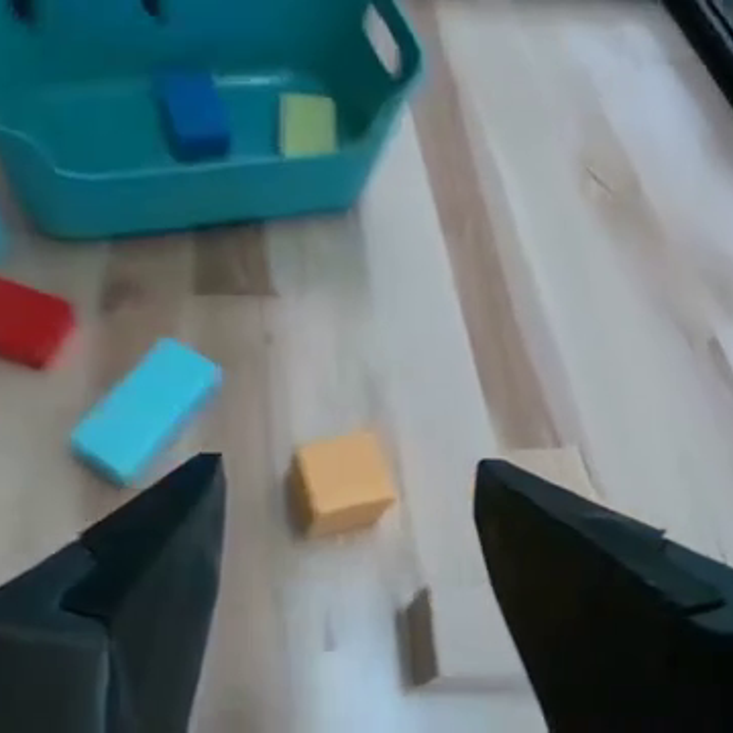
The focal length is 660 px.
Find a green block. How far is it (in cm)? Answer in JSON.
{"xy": [308, 125], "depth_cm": 36.7}
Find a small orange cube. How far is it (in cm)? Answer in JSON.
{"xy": [343, 483], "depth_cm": 24.1}
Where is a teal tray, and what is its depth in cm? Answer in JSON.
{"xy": [182, 113], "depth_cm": 35.6}
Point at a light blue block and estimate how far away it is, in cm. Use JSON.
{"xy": [147, 408], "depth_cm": 26.3}
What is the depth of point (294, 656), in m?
0.233
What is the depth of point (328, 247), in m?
0.341
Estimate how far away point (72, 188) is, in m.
0.284
